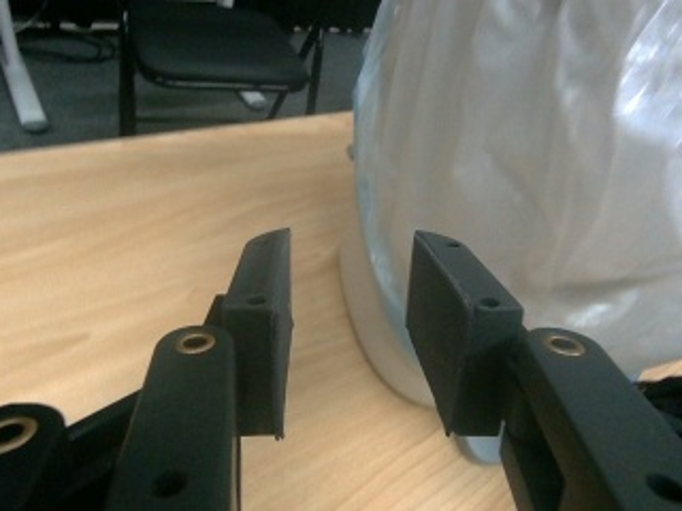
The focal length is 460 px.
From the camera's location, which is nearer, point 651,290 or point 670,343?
point 651,290

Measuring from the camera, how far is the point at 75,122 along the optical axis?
1.371 meters

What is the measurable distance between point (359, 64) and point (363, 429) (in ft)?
7.321

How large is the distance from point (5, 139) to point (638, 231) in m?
1.529

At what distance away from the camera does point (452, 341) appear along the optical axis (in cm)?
8.4

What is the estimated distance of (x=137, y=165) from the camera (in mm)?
386

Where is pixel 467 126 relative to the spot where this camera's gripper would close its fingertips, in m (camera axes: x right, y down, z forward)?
(0.046, -0.056, 0.065)

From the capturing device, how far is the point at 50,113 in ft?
4.475

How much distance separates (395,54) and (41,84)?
166.4 cm

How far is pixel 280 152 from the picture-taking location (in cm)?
45.9

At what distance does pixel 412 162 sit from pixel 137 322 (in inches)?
7.55

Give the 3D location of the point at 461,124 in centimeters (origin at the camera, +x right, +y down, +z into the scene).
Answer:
(4.5, -5.0, 17.9)

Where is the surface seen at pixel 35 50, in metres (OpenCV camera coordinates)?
(-1.111, -0.748, 1.594)

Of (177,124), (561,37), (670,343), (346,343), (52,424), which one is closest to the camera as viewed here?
(52,424)

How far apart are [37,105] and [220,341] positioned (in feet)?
5.230

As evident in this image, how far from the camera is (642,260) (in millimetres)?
172

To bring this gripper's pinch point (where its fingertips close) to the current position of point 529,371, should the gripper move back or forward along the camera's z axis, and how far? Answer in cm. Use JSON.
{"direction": "back", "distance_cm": 4.3}

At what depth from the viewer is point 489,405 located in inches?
3.26

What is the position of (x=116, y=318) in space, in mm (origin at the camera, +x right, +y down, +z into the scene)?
(-140, 39, 278)

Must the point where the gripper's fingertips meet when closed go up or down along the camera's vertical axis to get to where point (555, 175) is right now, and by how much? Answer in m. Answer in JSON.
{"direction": "up", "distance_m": 0.035}

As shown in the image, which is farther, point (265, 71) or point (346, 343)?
point (265, 71)

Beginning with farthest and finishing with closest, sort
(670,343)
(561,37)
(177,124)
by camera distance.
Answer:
(177,124) → (670,343) → (561,37)

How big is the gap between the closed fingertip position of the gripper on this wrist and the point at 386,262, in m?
0.145

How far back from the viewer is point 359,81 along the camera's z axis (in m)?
0.296

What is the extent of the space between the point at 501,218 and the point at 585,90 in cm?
5.2

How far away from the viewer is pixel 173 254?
0.328 metres

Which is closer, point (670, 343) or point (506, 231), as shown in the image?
point (506, 231)
